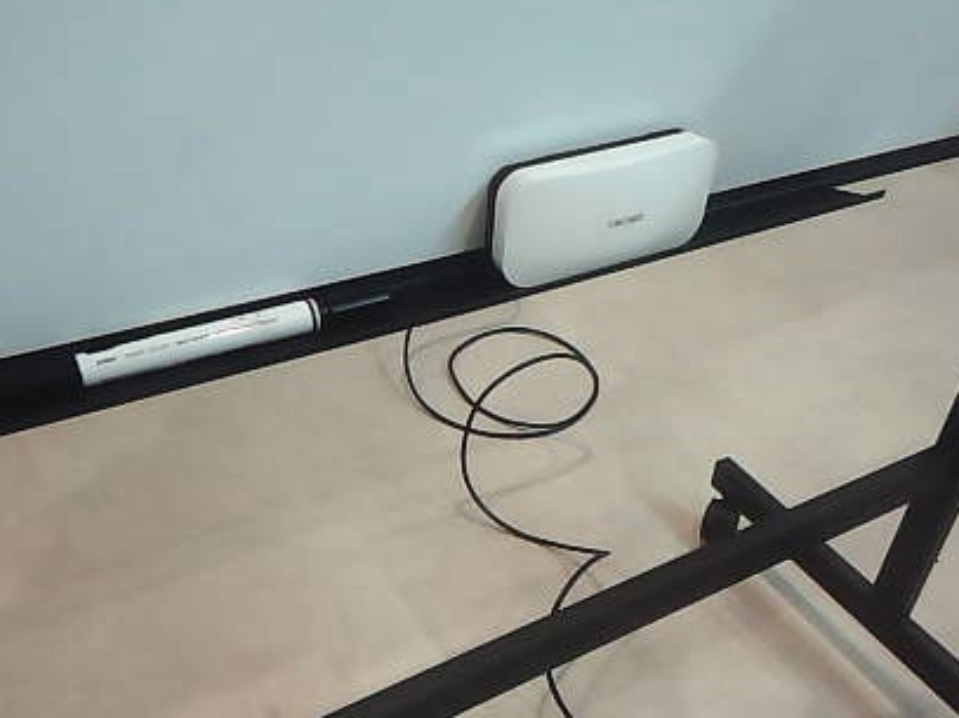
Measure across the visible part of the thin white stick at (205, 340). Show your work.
Actual span ≈ 10.7 cm
Opposite edges: (80, 371), (318, 313)
Apparent span = √((318 - 80)² + (371 - 313)²) = 245 px
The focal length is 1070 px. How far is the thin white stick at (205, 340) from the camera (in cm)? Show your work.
Distance = focal length × actual span / apparent span = 1070 × 10.7 / 245 = 46.7 cm
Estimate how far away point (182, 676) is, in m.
1.150
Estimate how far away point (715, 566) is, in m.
0.872
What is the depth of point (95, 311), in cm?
45.4
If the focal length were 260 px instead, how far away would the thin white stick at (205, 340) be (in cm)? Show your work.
Distance = focal length × actual span / apparent span = 260 × 10.7 / 245 = 11.4 cm
